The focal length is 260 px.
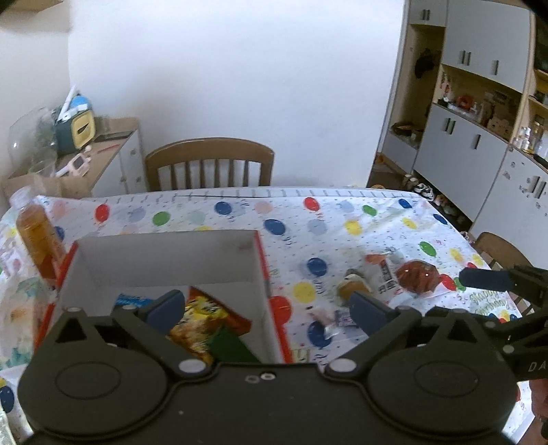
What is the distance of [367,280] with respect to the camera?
0.40 metres

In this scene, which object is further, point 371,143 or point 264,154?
point 371,143

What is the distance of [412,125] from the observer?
249.2 cm

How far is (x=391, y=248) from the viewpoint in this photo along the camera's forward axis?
1.649ft

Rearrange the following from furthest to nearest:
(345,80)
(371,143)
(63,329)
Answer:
(371,143), (345,80), (63,329)

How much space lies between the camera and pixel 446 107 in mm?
1788

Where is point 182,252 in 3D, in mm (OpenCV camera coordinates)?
(-121, 27, 343)

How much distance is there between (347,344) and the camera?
33.0 centimetres

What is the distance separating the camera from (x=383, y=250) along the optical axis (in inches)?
19.57

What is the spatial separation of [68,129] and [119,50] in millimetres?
440

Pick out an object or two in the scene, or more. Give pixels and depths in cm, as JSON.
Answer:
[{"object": "red-edged white cardboard box", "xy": [164, 253], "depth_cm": 34.0}]

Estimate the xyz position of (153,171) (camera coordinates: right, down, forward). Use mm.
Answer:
(-386, -206, 773)

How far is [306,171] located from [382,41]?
840mm

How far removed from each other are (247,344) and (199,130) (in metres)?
1.02

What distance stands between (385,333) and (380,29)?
1.40 metres

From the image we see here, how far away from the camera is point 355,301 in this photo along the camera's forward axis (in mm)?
128

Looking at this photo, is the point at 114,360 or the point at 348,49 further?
the point at 348,49

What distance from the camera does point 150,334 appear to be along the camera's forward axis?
7.1 centimetres
